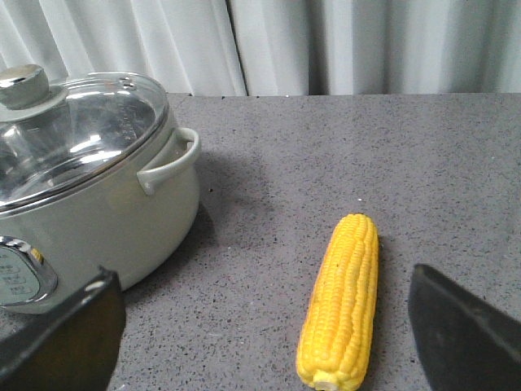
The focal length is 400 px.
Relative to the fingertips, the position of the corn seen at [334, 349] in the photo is lower.
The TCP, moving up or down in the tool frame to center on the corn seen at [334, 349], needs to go 119mm down.
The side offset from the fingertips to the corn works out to 46mm right.
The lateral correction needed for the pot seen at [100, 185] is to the left.
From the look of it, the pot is 309mm from the camera.
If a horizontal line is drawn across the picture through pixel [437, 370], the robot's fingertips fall above it.
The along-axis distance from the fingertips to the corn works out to 107mm.
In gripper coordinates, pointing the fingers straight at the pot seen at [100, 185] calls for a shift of 124mm left and 37mm down.
